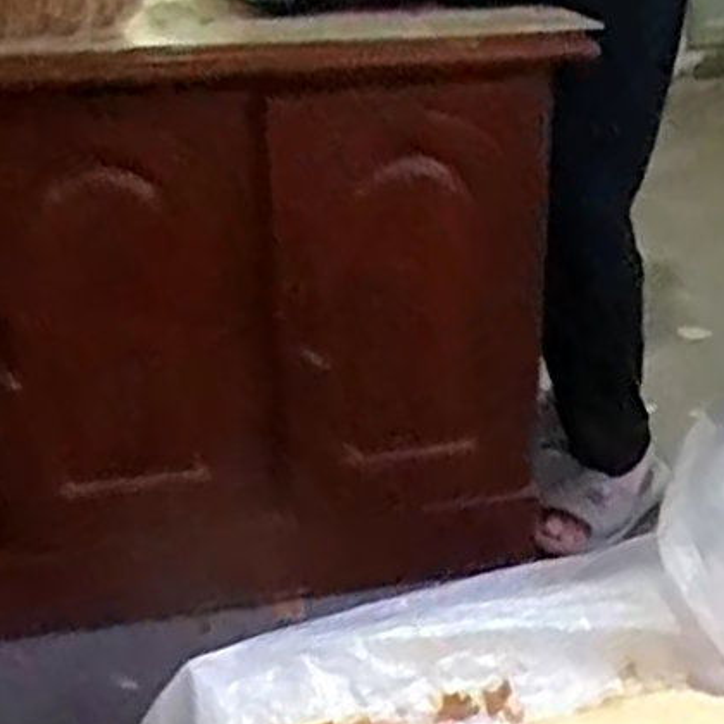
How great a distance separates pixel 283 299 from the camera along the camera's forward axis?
138.9 cm

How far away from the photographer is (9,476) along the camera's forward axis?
1393mm

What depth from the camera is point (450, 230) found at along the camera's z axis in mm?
1395

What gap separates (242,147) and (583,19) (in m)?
0.411

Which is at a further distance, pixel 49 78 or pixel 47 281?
pixel 47 281

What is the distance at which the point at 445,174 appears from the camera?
1.357 m

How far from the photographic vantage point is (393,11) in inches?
55.21

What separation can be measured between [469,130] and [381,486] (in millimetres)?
444

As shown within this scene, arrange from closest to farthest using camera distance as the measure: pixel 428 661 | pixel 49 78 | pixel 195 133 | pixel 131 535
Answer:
pixel 428 661 → pixel 49 78 → pixel 195 133 → pixel 131 535

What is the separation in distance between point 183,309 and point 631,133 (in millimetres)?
581

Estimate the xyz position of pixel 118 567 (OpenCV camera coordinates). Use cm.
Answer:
(-28.4, 24.1, 144.0)

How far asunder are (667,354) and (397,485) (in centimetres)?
85.7

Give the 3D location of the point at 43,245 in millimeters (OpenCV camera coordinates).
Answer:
(-340, -125, 1329)

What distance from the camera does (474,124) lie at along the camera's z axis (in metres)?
1.349

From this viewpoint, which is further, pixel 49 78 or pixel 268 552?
pixel 268 552

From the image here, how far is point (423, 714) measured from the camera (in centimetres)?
62.3

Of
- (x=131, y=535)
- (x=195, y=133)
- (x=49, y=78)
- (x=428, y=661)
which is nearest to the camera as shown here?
(x=428, y=661)

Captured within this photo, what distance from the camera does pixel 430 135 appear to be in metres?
1.332

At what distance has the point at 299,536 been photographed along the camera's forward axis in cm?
149.6

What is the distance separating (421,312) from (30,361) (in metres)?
0.445

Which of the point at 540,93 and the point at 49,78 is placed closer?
the point at 49,78

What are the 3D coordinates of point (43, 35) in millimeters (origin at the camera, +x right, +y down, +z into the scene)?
(-311, -320, 1214)

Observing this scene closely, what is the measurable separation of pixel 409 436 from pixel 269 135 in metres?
0.414
